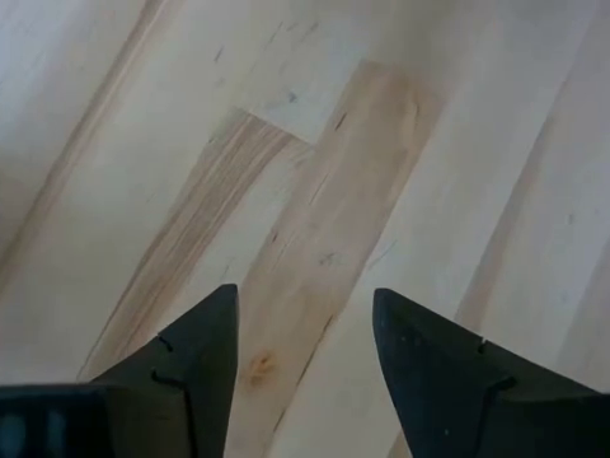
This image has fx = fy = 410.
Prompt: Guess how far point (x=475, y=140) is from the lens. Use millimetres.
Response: 191 mm

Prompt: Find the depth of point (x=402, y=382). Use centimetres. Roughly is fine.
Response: 9 cm

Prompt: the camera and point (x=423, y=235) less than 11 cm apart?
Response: No

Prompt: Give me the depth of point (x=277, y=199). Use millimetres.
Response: 182 mm

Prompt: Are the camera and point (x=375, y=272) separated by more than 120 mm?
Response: Yes

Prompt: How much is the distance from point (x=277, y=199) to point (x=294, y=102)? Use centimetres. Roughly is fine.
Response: 5 cm

